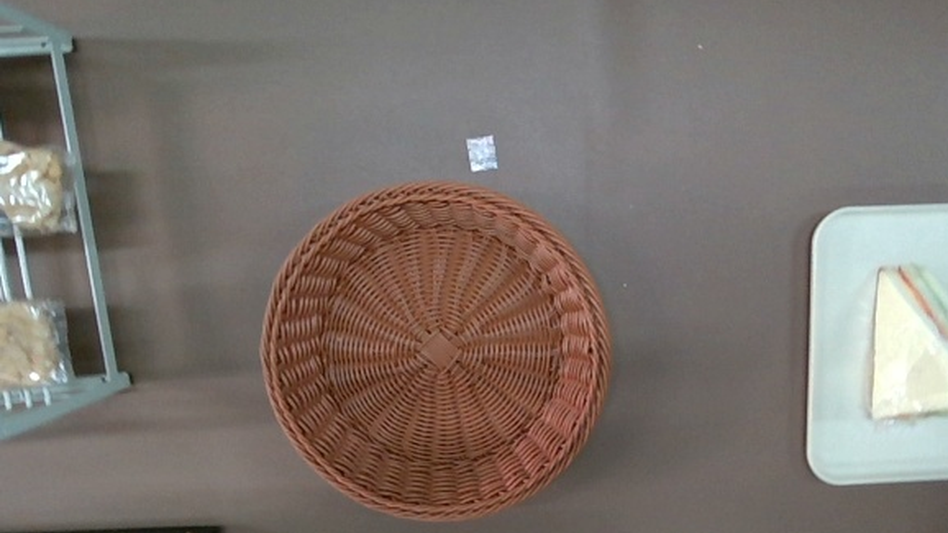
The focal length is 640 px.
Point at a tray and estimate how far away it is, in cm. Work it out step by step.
Location: (919, 448)
Endpoints: (927, 205), (927, 481)
Size in pixels = 481 - 205 = 276 px
Actual size: about 26.7 cm
Depth = focal length * actual size / size in pixels = 640 * 26.7 / 276 = 61.9 cm
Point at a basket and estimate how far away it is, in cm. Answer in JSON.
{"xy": [435, 350], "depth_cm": 58.1}
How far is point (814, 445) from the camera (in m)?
0.613
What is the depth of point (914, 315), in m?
0.594
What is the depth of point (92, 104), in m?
0.561
